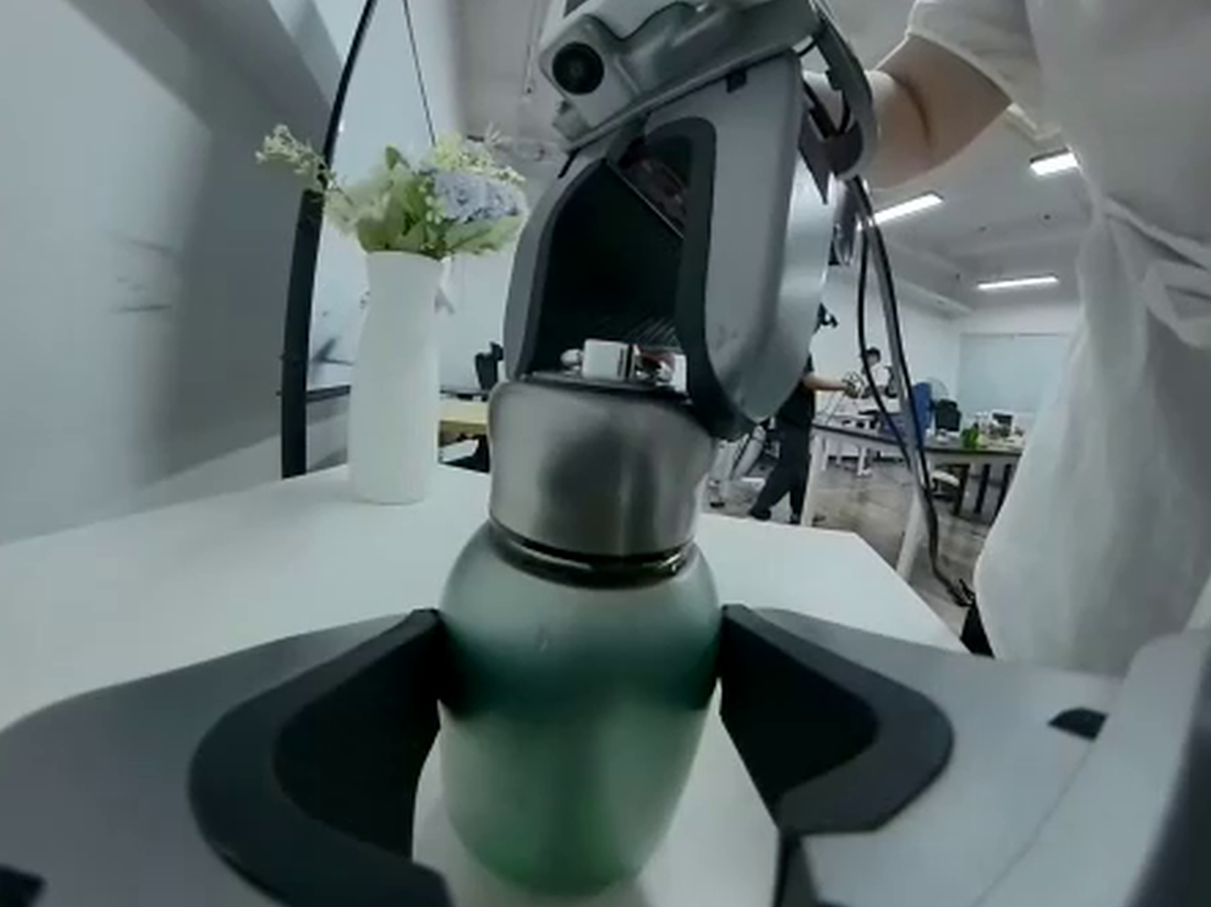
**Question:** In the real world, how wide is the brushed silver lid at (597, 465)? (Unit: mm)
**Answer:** 51 mm

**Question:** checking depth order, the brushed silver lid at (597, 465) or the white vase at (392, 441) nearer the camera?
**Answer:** The brushed silver lid

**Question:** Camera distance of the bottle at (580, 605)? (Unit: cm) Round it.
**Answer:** 9 cm

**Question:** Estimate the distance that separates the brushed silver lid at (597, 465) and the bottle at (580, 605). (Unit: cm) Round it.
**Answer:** 3 cm

